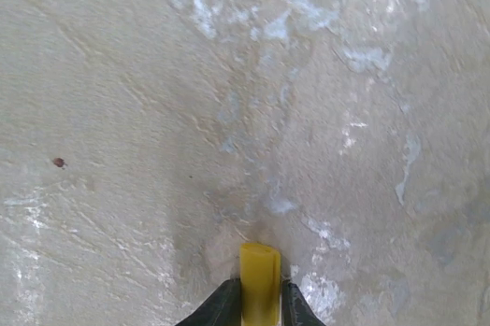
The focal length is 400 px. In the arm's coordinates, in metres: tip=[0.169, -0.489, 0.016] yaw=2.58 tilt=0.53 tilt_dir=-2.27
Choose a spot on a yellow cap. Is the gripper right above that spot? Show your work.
Yellow cap: at (259, 257)
Where the gripper would land: (259, 289)
Gap right in the image ≈ 0.000 m
Gap up in the image ≈ 0.014 m
Image right, in the arm's axes = (cos(yaw), sin(yaw)) = (cos(2.58), sin(2.58)) = (-0.846, 0.533)
Image up, in the arm's axes = (-sin(yaw), cos(yaw)) = (-0.533, -0.846)
Move = gap right × image right + gap up × image up = 0.000 × (-0.846, 0.533) + 0.014 × (-0.533, -0.846) = (-0.007, -0.012) m
Target = tip + move = (0.169, -0.489) + (-0.007, -0.012) = (0.162, -0.501) m
Length of the move = √((-0.007)² + (-0.012)²) = 0.014 m
Lined up (within 0.02 m)? 0.014 < 0.02, so yes
